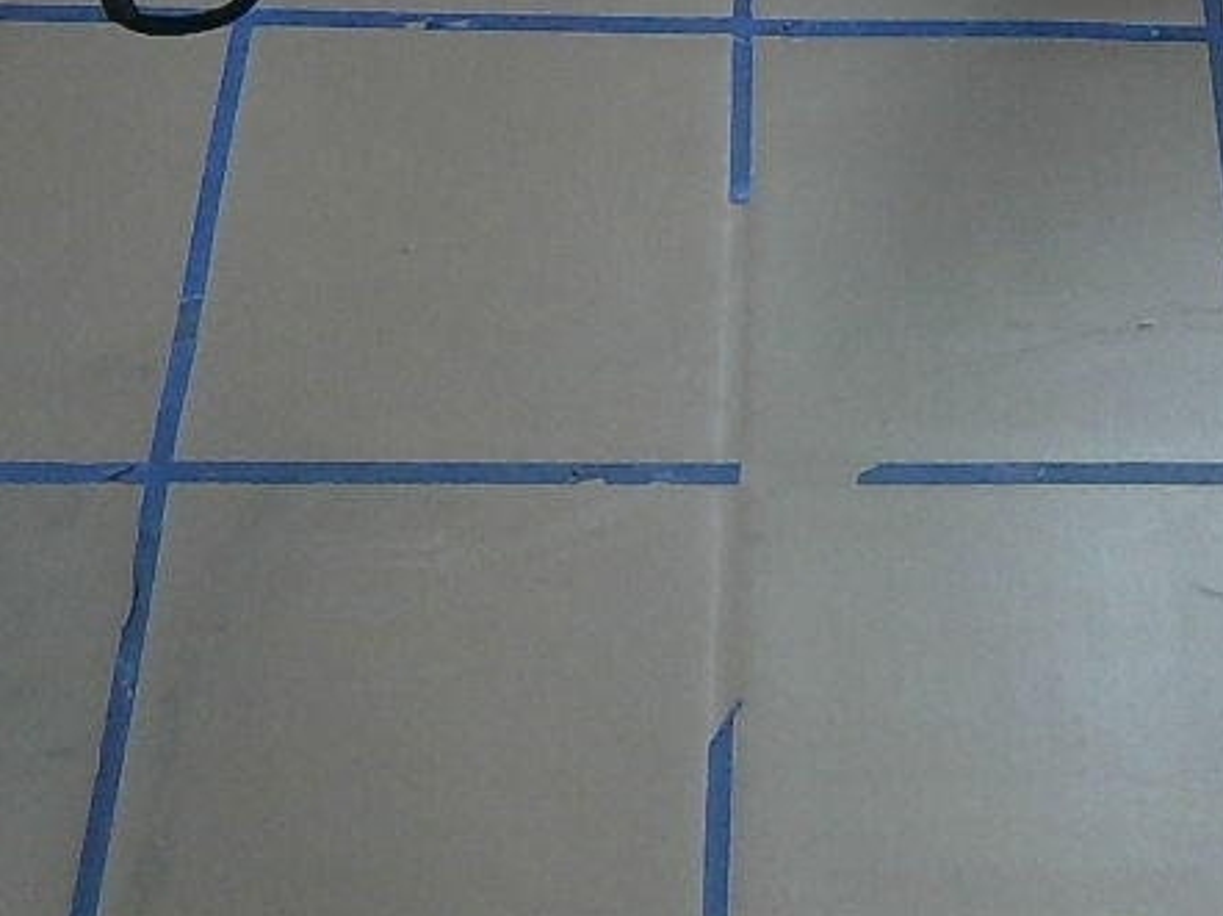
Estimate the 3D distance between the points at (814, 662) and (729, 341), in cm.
15.4
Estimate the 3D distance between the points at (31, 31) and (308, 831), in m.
0.42
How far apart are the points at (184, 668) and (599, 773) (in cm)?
17.9
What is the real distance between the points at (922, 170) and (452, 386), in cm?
24.4
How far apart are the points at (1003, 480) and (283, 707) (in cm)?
31.8
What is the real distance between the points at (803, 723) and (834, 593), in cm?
5.7
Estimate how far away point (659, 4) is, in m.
0.98
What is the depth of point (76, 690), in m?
0.79
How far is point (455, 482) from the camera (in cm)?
84.1
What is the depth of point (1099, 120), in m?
0.95
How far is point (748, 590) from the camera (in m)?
0.83
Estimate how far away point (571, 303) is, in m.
0.89
